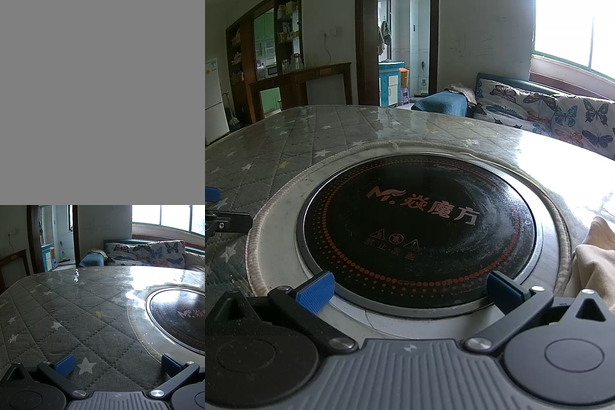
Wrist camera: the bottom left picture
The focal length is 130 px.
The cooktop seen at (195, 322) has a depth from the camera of 20.3 cm.
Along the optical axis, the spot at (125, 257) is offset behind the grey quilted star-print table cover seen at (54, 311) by 134.3 cm.
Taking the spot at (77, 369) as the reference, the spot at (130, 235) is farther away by 158.3 cm.
